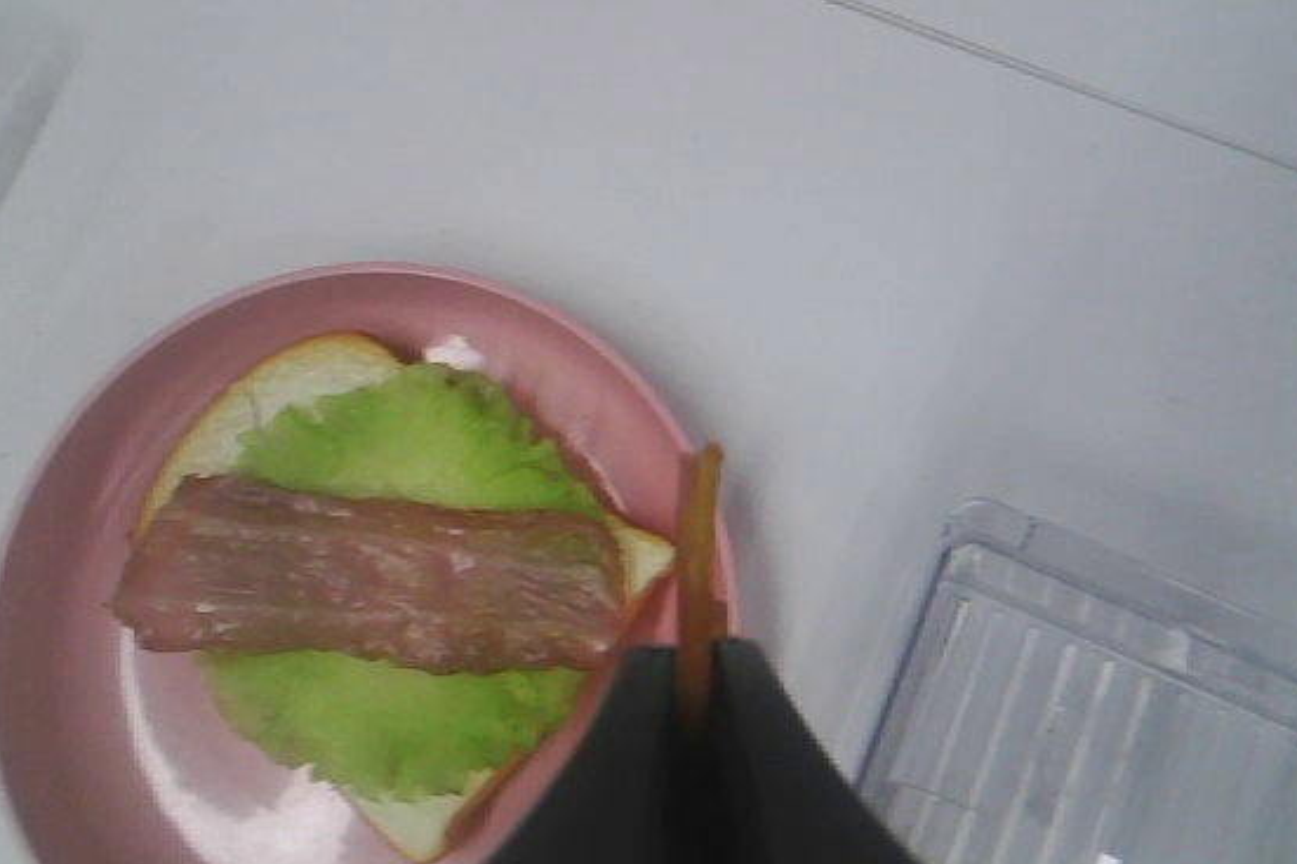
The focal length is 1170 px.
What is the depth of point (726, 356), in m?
0.360
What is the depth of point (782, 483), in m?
0.351
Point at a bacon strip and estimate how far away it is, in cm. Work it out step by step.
Location: (248, 563)
Endpoints: (130, 559), (621, 593)
Apparent span = sqrt((621 - 130)**2 + (593 - 559)**2) = 492 px
Actual span ~ 13.1 cm
Distance from the camera = focal length * actual span / apparent span = 1170 * 13.1 / 492 = 31.2 cm
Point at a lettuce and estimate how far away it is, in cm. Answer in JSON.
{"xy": [436, 434], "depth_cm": 33.0}
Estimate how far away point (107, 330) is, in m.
0.368
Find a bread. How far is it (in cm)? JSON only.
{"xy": [342, 361], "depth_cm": 33.9}
